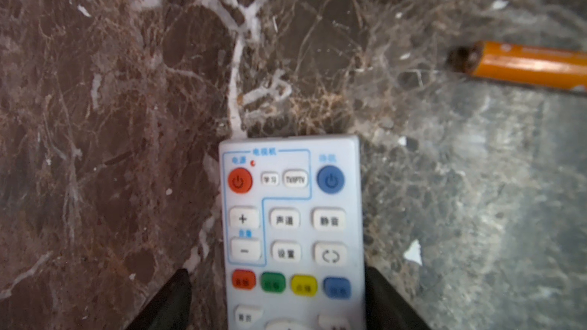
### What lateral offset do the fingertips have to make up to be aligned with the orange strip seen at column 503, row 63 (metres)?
For the orange strip seen at column 503, row 63: 0.069 m to the right.

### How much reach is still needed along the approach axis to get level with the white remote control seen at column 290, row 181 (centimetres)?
Something like 0.7 cm.

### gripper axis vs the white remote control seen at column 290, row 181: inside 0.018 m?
no

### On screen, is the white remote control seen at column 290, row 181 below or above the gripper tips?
The white remote control seen at column 290, row 181 appears above the gripper tips in the picture.

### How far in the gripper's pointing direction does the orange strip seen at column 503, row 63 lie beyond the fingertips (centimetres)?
1.4 cm or so.

